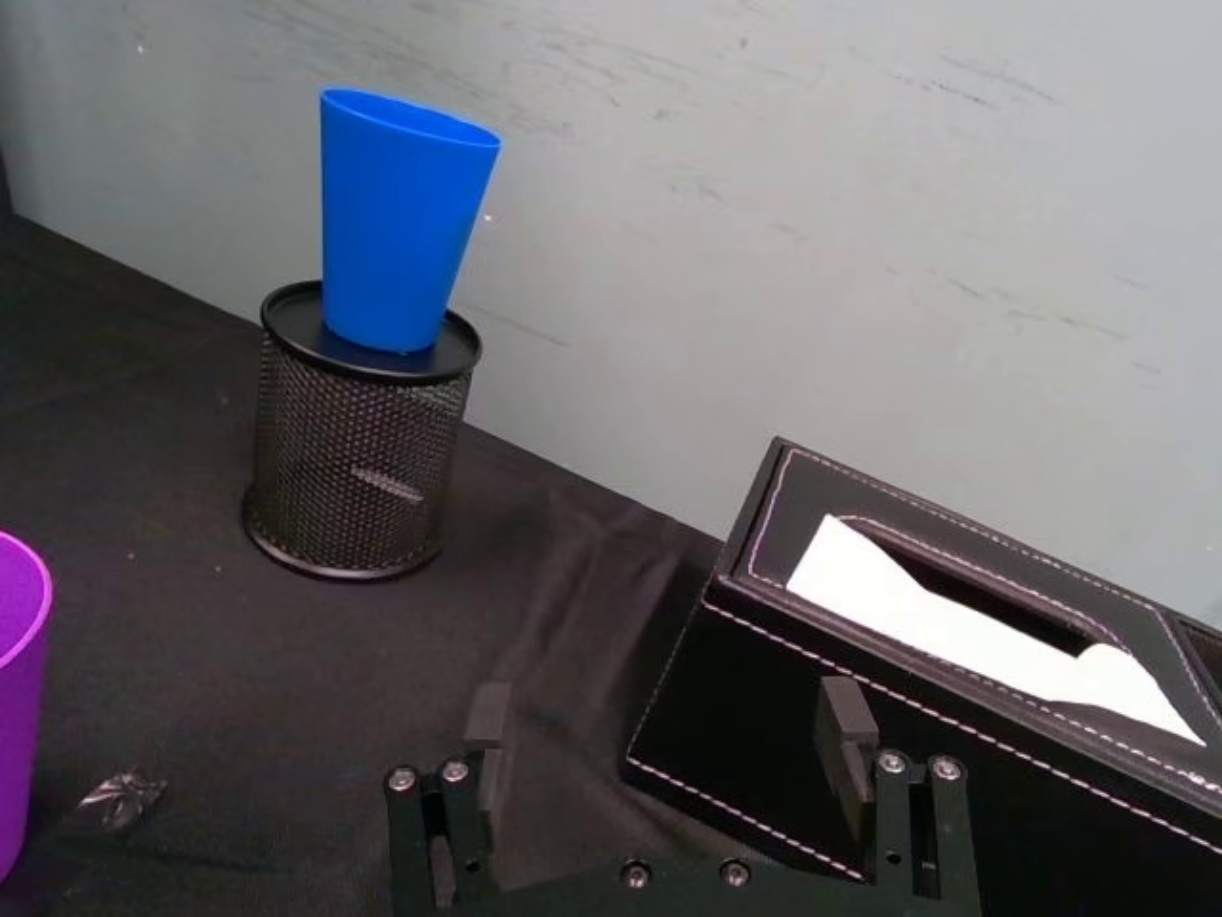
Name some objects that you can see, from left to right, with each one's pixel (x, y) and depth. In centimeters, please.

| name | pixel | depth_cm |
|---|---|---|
| black mesh pen holder | [356, 446] | 27.8 |
| blue plastic cup | [403, 184] | 24.7 |
| white tissue | [842, 572] | 24.3 |
| black leather tissue box | [1077, 809] | 21.0 |

